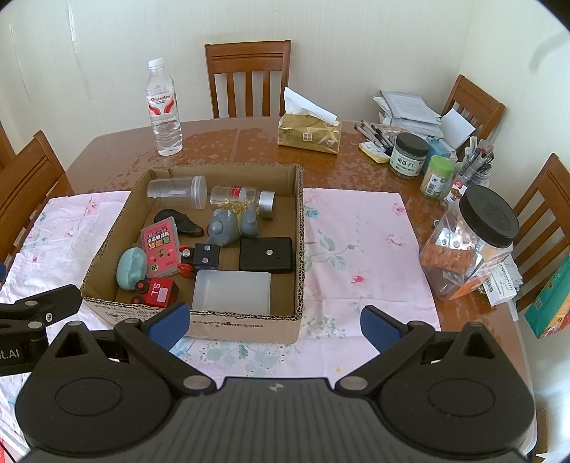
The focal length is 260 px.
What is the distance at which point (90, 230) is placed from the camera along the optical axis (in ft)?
1.283

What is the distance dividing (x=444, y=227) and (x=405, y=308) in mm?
134

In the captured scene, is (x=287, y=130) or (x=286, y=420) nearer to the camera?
(x=286, y=420)

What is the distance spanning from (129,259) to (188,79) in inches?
45.69

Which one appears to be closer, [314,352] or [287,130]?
[314,352]

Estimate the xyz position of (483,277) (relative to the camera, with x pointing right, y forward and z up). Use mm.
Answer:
(291, 285, -47)

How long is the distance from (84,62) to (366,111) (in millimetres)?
1569

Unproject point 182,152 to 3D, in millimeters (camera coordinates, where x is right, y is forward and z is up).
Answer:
(-207, 541, 204)

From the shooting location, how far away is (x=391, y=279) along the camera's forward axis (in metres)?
0.343

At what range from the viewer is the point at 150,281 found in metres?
0.290

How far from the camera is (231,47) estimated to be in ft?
3.033

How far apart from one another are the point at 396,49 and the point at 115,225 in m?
1.383

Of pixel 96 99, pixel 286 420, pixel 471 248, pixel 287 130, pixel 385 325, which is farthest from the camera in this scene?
pixel 96 99

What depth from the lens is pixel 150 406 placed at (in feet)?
0.140

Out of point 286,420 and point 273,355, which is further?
point 273,355

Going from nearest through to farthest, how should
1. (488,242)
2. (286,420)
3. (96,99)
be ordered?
1. (286,420)
2. (488,242)
3. (96,99)

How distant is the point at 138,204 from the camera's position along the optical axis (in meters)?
0.366

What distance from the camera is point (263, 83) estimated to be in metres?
1.069

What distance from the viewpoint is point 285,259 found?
0.330 m

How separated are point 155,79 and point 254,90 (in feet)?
2.674

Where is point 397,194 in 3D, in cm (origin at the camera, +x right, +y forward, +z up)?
(22.6, 45.3, 9.2)

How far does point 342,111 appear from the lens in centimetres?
123.6

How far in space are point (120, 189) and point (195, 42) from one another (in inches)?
37.34
